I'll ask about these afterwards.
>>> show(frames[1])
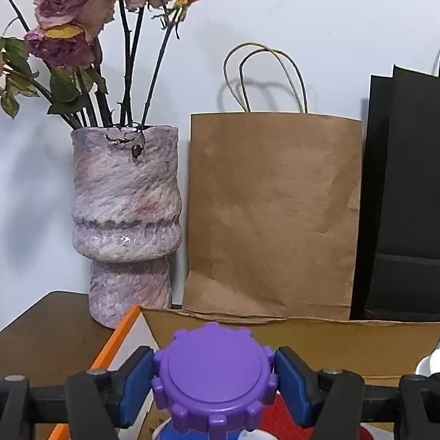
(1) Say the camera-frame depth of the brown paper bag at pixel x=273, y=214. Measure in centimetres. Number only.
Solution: 41.5
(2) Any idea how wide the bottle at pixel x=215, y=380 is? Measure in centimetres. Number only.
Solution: 4.7
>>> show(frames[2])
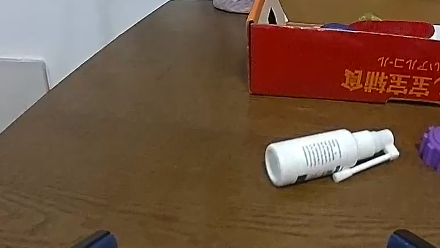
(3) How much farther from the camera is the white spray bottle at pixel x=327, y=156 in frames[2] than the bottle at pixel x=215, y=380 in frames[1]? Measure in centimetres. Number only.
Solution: 14.0
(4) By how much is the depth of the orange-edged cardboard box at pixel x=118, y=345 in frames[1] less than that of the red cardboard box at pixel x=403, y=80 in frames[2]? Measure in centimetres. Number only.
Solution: 8.1
